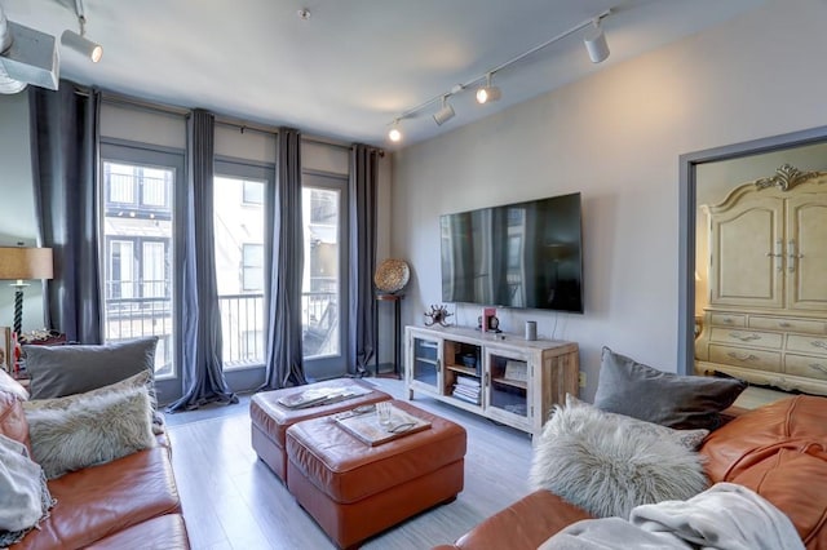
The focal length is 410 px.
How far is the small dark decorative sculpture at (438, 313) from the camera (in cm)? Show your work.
Edge pixels: (423, 314), (453, 314)
Physical span ≈ 29.8 cm
Span in the image = 453 - 423 = 30 px
Depth = focal length · physical span / span in the image = 410 · 29.8 / 30 = 407.3 cm
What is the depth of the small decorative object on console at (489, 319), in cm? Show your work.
Edge pixels: (488, 307), (488, 332)
Physical span ≈ 21.8 cm
Span in the image = 332 - 307 = 25 px
Depth = focal length · physical span / span in the image = 410 · 21.8 / 25 = 357.5 cm
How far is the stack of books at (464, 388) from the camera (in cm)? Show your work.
Edge pixels: (469, 376), (469, 403)
Physical span ≈ 22.6 cm
Span in the image = 403 - 376 = 27 px
Depth = focal length · physical span / span in the image = 410 · 22.6 / 27 = 343.2 cm
